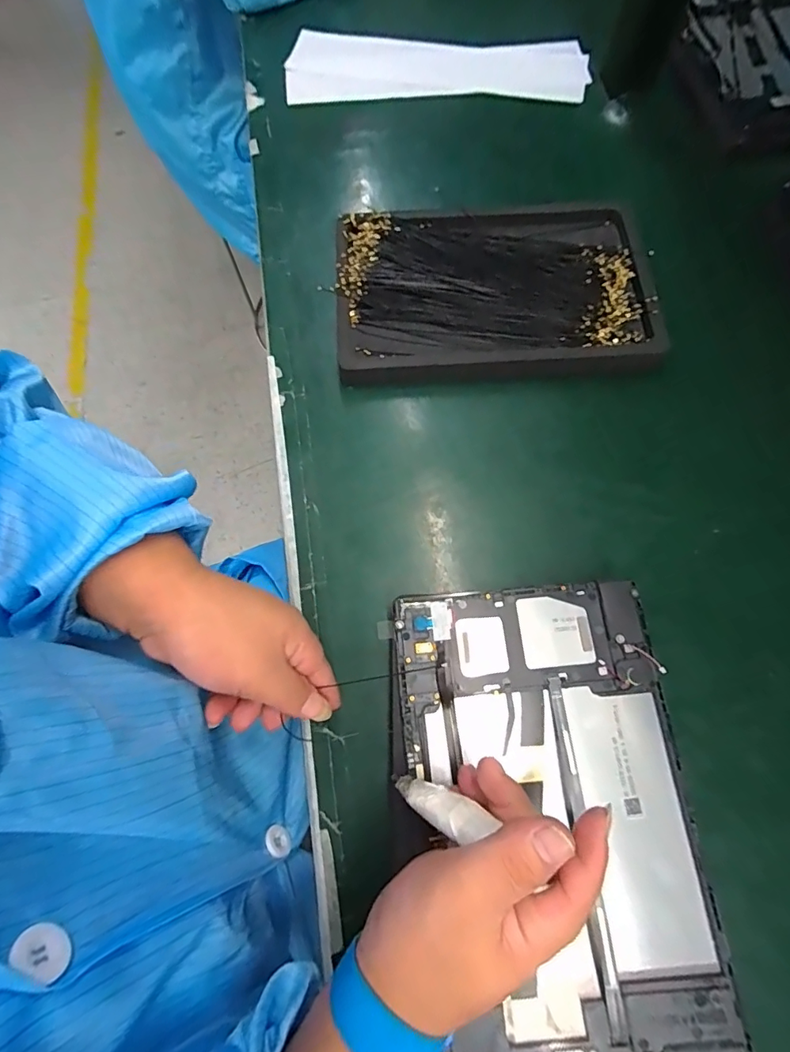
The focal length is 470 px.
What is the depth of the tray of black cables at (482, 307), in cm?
37.7
